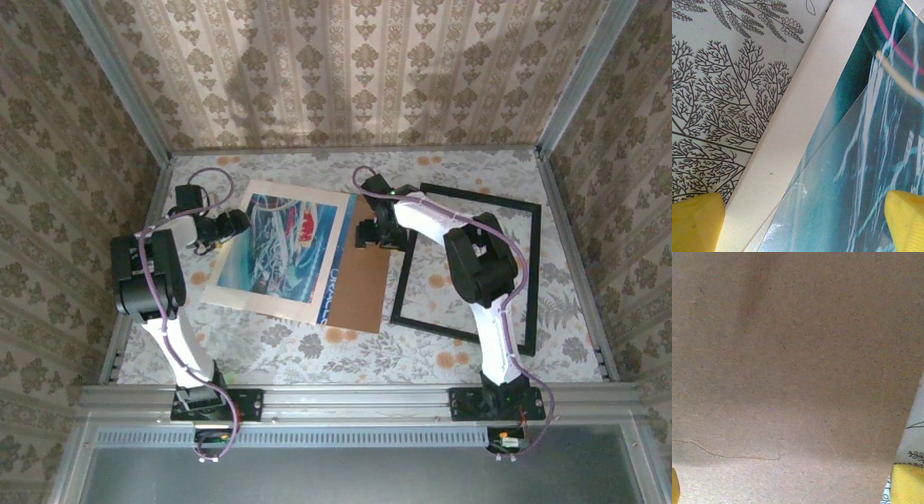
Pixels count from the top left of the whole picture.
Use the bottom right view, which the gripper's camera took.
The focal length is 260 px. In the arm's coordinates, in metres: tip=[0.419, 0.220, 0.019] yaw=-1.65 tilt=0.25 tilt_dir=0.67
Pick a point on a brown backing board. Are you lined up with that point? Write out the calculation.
Brown backing board: pixel (784, 352)
Going straight down, the gripper lands at: (784, 471)
Gap right in the picture ~ 0.000 m
Gap up in the picture ~ 0.045 m
Picture right, in the arm's axes = (cos(yaw), sin(yaw)) = (cos(-1.65), sin(-1.65)) = (-0.079, -0.997)
Picture up, in the arm's axes = (-sin(yaw), cos(yaw)) = (0.997, -0.079)
Move = gap right * picture right + gap up * picture up = 0.000 * (-0.079, -0.997) + 0.045 * (0.997, -0.079) = (0.045, -0.004) m
New position = tip + move = (0.419, 0.220) + (0.045, -0.004) = (0.464, 0.216) m
Distance to move = sqrt(0.045**2 + (-0.004)**2) = 0.045 m
Lined up (within 0.02 m)? 0.045 >= 0.02, so no
